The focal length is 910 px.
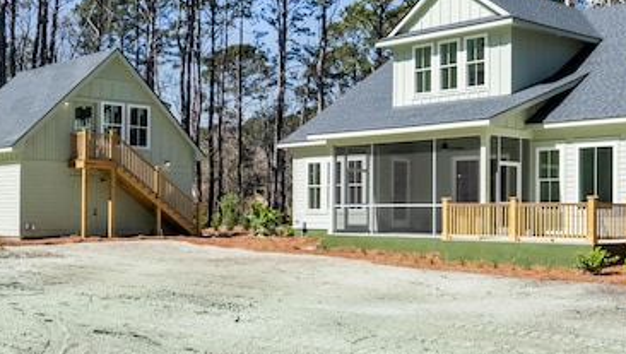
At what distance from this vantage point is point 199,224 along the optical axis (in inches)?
1241

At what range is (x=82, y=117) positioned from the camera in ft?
103

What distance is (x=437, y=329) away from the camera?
10529 millimetres

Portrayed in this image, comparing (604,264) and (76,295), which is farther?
(604,264)

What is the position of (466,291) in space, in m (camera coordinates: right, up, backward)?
(2.46, -1.84, -14.59)

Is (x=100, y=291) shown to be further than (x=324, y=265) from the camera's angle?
No

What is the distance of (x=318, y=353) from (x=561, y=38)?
57.3ft

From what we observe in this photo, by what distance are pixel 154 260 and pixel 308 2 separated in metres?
29.8

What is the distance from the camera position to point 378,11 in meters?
46.9

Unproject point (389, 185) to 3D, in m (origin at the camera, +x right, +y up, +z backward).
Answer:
(2.27, -0.26, -27.04)

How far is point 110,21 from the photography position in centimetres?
5714

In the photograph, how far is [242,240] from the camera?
27.9m

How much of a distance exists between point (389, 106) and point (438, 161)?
7.77 ft

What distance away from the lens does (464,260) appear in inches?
778

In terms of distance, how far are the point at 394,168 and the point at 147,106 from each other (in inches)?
421

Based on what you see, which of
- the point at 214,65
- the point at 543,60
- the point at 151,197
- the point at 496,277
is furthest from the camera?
the point at 214,65

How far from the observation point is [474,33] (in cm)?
2369

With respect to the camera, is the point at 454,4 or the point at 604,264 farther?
the point at 454,4

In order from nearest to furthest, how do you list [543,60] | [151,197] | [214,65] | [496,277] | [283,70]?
[496,277], [543,60], [151,197], [283,70], [214,65]

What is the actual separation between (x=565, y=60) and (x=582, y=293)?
38.6ft

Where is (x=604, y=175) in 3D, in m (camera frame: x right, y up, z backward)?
(6.69, 0.03, -20.43)

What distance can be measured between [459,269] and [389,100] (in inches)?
386

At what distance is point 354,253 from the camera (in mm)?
22463
